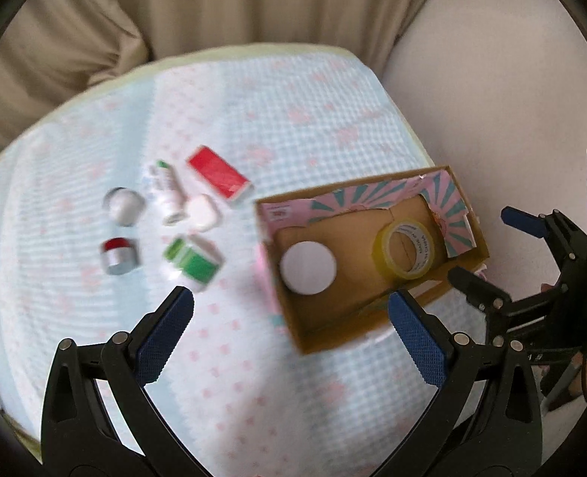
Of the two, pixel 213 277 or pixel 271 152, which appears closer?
pixel 213 277

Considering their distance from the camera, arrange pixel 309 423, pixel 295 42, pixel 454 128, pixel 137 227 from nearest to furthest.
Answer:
1. pixel 309 423
2. pixel 137 227
3. pixel 454 128
4. pixel 295 42

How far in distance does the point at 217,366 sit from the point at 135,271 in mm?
186

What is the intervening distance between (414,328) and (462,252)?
315 millimetres

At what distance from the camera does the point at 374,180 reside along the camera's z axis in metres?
0.27

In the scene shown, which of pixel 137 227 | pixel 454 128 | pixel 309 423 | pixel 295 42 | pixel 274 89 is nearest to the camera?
pixel 309 423

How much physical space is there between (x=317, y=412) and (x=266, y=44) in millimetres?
845

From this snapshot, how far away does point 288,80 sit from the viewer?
431 mm

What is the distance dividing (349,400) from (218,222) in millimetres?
328

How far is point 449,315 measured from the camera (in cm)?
31.9

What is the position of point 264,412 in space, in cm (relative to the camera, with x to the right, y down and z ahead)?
(-4.0, 24.5, 25.4)

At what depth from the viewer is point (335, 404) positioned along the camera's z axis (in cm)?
26.4

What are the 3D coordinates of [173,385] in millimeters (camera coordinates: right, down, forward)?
(-170, 215, 249)

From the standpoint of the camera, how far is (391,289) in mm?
325

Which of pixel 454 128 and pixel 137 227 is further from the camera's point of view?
pixel 454 128

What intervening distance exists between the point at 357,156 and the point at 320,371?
1.179ft

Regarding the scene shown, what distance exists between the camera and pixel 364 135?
406 millimetres

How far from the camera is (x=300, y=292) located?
0.27 m

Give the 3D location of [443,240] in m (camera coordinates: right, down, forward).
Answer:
(0.270, 0.007, 0.354)

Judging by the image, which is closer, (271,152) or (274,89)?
(271,152)

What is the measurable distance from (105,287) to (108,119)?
0.38 metres

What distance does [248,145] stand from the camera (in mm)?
368

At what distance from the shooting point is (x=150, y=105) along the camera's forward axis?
372 mm
